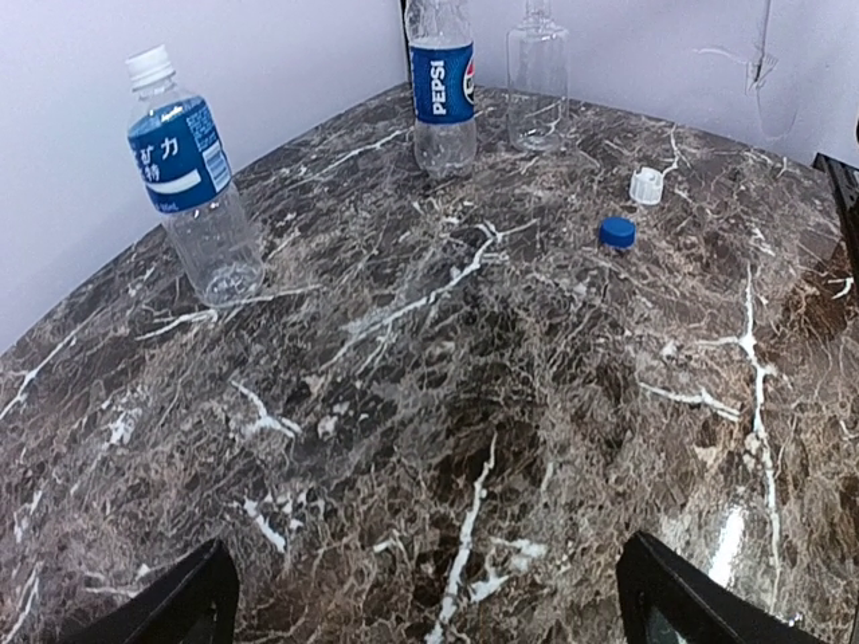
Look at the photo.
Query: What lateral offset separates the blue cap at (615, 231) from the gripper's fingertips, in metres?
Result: right by 0.159 metres
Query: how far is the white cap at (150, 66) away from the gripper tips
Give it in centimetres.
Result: 31.3 centimetres
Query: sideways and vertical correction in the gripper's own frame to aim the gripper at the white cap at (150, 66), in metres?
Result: left by 0.176 metres; up by 0.145 metres
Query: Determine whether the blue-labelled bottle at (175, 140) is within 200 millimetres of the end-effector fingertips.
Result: no
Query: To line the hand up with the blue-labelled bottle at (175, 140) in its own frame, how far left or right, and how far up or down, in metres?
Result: left by 0.162 metres; up by 0.092 metres
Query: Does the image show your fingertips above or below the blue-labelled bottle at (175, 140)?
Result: below
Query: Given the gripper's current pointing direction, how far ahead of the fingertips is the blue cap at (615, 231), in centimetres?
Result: 29.2 centimetres
